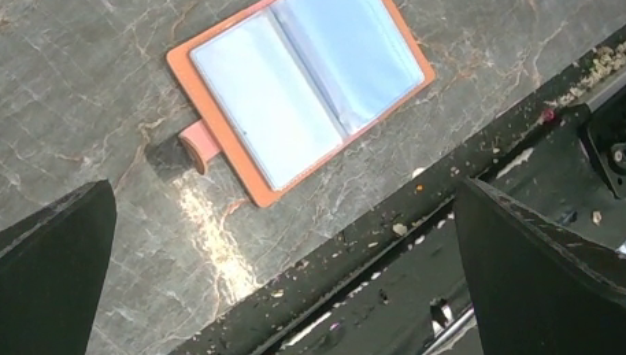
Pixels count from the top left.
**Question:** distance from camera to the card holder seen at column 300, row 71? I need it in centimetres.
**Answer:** 35.5

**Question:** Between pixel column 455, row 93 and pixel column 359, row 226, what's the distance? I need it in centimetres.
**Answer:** 12.4

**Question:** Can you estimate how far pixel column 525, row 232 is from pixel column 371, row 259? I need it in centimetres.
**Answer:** 28.3

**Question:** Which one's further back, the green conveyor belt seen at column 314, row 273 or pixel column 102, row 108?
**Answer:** Not in the image

